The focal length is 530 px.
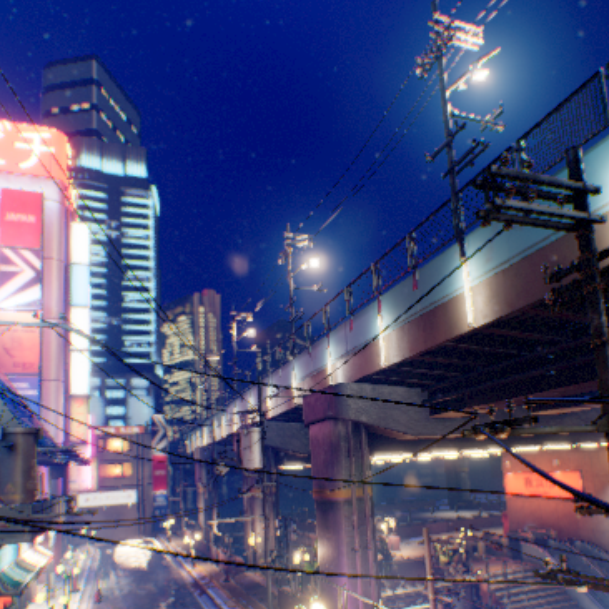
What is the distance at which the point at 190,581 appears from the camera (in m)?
30.3

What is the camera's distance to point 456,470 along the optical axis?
204 feet

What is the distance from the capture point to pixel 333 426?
20.9 metres

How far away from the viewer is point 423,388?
2169cm

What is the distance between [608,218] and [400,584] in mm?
19073

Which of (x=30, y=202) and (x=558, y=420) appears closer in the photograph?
(x=558, y=420)

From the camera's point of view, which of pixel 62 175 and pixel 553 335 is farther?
pixel 62 175

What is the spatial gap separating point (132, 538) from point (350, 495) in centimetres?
4669

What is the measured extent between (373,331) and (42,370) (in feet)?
93.8

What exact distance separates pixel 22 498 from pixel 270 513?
23561 millimetres

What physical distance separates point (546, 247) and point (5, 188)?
131ft

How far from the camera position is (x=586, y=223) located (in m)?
7.17

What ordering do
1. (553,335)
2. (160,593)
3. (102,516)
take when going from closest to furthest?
(553,335) → (160,593) → (102,516)

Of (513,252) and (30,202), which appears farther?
(30,202)

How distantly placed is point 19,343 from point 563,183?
3857 cm

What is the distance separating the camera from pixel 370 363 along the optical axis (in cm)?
1969

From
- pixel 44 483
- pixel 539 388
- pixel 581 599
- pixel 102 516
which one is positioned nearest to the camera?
pixel 539 388

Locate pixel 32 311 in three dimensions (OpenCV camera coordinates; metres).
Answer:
(-18.91, 0.91, 39.00)

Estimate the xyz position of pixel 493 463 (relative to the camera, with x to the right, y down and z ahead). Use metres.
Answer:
(27.11, 22.89, 71.86)

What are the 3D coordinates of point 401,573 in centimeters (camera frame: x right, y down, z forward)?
(521, 1436, 2618)

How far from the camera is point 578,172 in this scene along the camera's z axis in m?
7.41

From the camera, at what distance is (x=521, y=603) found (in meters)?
22.8

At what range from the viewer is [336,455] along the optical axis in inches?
807
